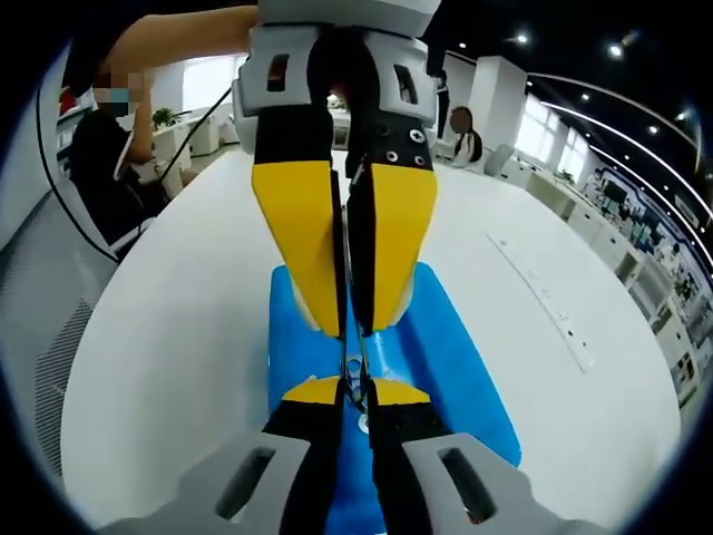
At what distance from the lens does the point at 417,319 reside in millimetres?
191

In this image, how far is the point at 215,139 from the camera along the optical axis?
119.76 inches

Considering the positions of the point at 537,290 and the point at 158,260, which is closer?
the point at 158,260

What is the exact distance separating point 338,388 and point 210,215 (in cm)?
32.9

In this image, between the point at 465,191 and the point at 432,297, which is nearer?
the point at 432,297

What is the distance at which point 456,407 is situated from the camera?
13.2 centimetres

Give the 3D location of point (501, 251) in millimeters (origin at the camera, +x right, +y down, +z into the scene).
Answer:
(235, -35, 336)

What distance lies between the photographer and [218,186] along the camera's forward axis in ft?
1.25

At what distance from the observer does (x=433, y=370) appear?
0.16m

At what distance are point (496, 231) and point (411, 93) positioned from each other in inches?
15.84

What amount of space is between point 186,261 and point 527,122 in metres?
5.11

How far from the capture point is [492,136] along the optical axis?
2.87 m

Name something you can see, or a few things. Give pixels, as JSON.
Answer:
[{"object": "tweezers", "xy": [345, 354]}]

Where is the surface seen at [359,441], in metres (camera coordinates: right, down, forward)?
(0.000, 0.107, 0.122)

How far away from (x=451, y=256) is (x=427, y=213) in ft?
0.84

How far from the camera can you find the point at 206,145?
2.84 metres

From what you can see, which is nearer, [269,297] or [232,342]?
[232,342]

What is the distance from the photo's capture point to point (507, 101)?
2.45m
